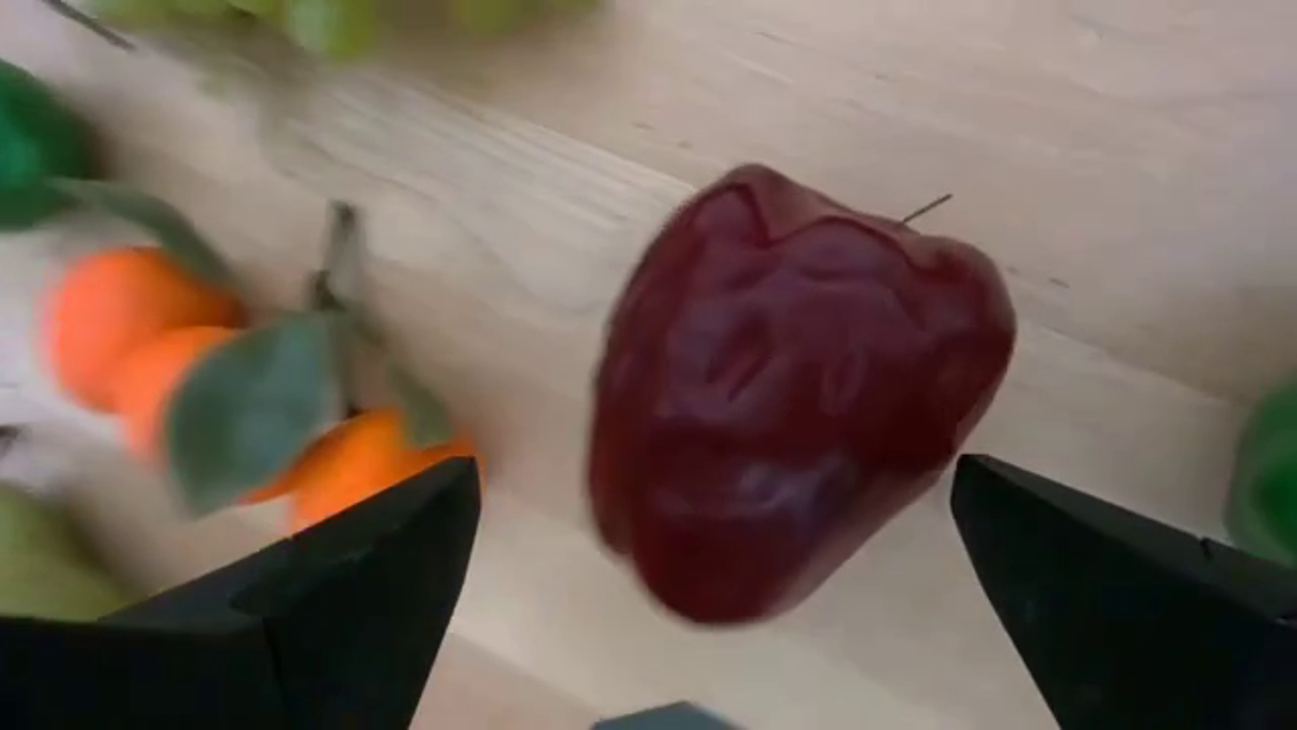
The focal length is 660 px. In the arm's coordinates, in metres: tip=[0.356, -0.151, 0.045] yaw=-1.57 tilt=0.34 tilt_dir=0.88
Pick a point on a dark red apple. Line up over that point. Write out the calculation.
Dark red apple: pixel (799, 386)
Where the gripper would land: (714, 480)
Error right in the image: about 0.013 m
Error up in the image: about 0.019 m
Image right, in the arm's axes = (cos(yaw), sin(yaw)) = (cos(-1.57), sin(-1.57)) = (0.001, -1.000)
Image up, in the arm's axes = (-sin(yaw), cos(yaw)) = (1.000, 0.001)
Move = error right * image right + error up * image up = 0.013 * (0.001, -1.000) + 0.019 * (1.000, 0.001) = (0.019, -0.013) m
Goal = tip + move = (0.356, -0.151) + (0.019, -0.013) = (0.375, -0.164) m
Length of the move = sqrt(0.019^2 + (-0.013)^2) = 0.023 m
Lined up already (within 0.02 m)? 0.023 >= 0.02, so no
